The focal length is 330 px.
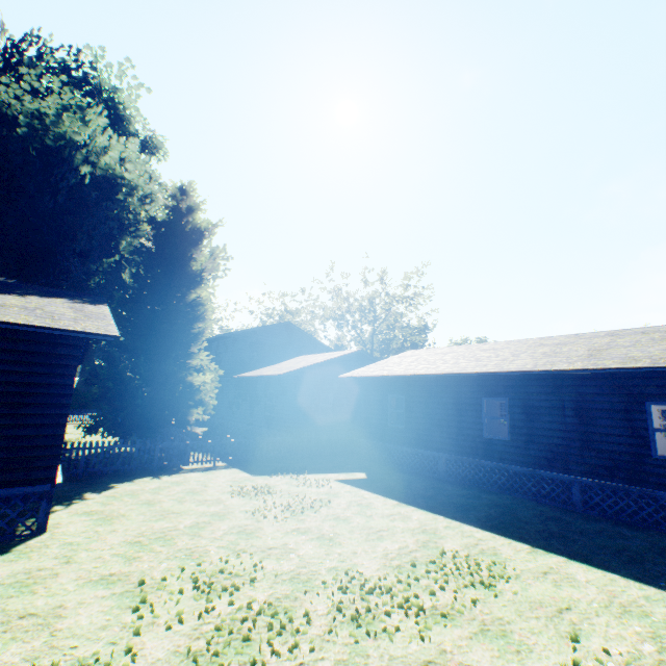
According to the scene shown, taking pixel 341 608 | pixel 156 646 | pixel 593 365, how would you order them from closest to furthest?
pixel 156 646
pixel 341 608
pixel 593 365

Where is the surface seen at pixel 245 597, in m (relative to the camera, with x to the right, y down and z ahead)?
(-1.44, 4.35, 5.46)

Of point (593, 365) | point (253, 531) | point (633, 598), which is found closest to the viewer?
point (633, 598)

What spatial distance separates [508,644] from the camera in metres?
4.65

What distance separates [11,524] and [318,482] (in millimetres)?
8778

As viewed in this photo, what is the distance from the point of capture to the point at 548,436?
1171 centimetres

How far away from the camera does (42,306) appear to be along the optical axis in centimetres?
859

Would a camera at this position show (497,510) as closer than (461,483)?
Yes

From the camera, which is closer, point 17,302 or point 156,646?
point 156,646

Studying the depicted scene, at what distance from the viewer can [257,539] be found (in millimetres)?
7684

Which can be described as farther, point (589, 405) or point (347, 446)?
point (347, 446)

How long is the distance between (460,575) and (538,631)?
1.61m

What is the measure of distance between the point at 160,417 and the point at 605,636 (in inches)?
708

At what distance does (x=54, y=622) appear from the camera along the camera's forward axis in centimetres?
470

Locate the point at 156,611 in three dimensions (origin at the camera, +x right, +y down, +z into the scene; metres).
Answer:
(-2.59, 4.08, 4.89)

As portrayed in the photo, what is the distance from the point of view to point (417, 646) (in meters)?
4.54

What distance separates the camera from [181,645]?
14.4ft

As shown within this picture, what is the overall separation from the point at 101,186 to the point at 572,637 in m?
26.4

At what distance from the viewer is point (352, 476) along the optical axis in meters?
14.4

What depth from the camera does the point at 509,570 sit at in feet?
22.1

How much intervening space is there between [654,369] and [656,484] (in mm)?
3404

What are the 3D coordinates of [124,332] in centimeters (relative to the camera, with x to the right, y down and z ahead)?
(-1083, -3, 1728)

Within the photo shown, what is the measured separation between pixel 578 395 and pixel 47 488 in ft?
50.0
